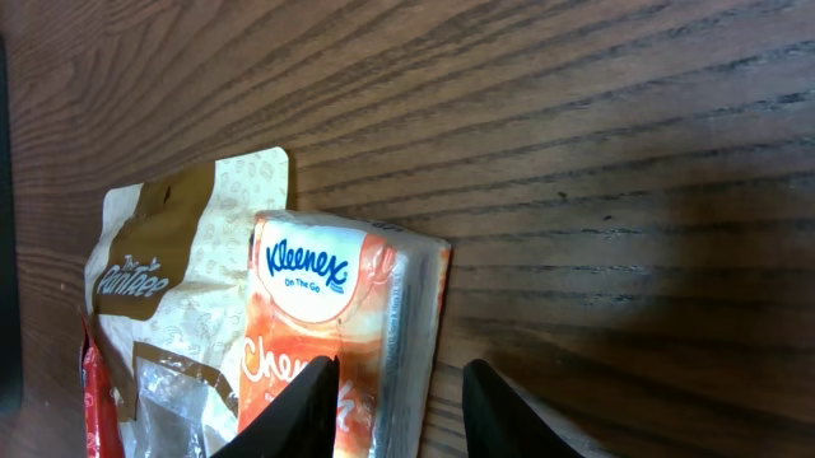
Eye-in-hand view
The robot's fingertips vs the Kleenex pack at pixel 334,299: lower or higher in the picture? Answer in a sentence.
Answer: In the picture, the robot's fingertips appear lower than the Kleenex pack at pixel 334,299.
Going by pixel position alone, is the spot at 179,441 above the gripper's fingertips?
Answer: No.
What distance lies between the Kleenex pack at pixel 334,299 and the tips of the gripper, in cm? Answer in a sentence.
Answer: The Euclidean distance from the gripper fingertips to the Kleenex pack at pixel 334,299 is 2.5 cm.
